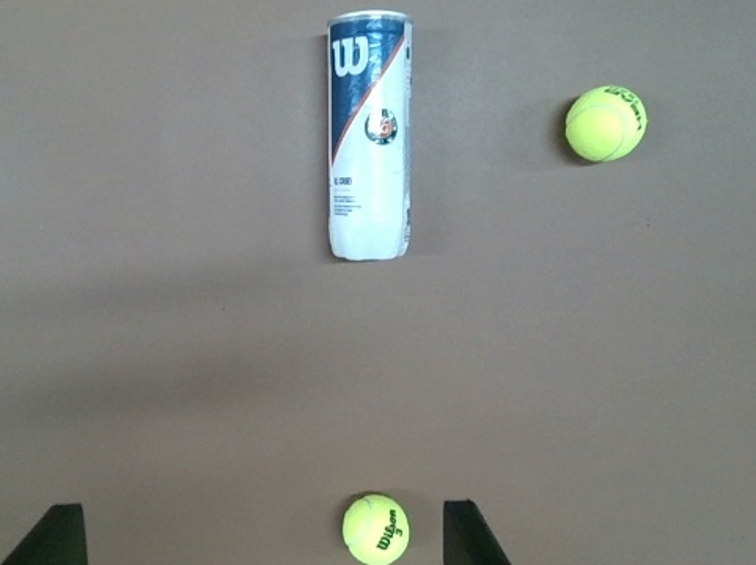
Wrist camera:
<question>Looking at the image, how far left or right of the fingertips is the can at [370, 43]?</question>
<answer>68 mm to the right</answer>
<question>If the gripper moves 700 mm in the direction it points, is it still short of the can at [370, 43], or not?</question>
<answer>No</answer>
